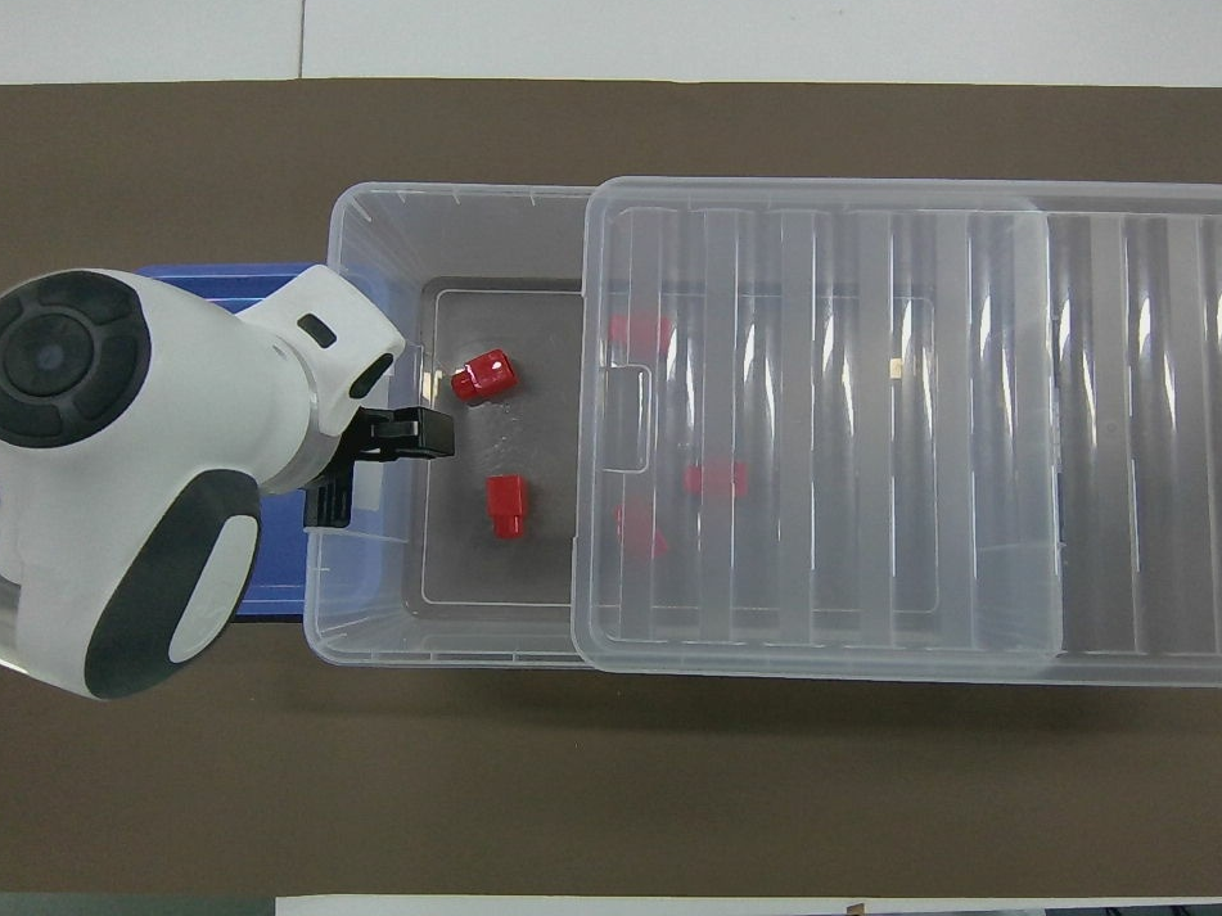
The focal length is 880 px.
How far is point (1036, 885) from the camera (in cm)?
81.3
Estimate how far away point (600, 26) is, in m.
0.915
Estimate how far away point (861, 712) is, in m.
0.834
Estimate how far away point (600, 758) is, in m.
0.826
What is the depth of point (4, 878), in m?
0.812
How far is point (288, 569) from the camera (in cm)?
83.8
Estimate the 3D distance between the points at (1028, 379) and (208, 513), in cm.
57.5
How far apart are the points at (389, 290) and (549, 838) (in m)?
0.540
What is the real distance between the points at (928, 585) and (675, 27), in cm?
62.6
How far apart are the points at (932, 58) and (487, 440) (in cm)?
59.9
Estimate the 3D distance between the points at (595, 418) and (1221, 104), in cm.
73.2
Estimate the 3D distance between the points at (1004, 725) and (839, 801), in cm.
17.1
